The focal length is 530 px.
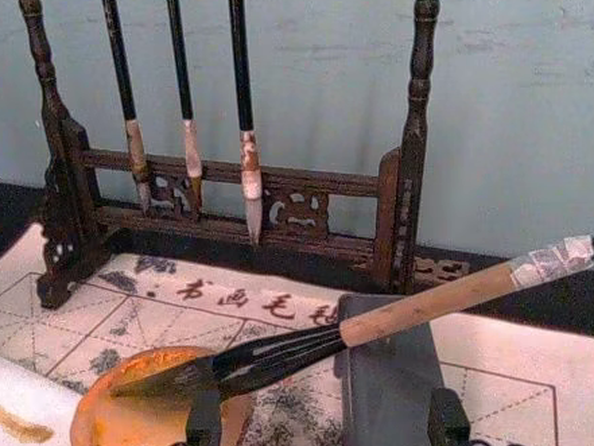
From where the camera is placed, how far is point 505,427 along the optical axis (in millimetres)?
285

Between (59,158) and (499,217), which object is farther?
(499,217)

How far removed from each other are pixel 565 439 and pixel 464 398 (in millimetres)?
55

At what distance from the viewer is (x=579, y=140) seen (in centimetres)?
38.2

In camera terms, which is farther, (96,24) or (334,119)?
(96,24)

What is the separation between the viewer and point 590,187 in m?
0.40

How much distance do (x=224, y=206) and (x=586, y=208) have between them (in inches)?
12.54

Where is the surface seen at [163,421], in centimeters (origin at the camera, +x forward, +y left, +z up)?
(27.4, 7.0, -10.4)

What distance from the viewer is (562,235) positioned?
1.373ft

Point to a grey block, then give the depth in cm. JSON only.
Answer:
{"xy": [392, 407], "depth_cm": 22.7}

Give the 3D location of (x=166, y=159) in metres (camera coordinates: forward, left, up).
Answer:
(0.367, 0.090, 0.043)

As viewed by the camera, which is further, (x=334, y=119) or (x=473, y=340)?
(x=334, y=119)

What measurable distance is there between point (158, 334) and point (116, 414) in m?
0.09

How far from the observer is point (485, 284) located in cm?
22.2

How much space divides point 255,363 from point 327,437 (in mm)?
64

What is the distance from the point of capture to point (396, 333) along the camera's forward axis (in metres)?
0.27

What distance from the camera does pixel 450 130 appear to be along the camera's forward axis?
41.2cm

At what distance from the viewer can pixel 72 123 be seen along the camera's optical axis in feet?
1.24
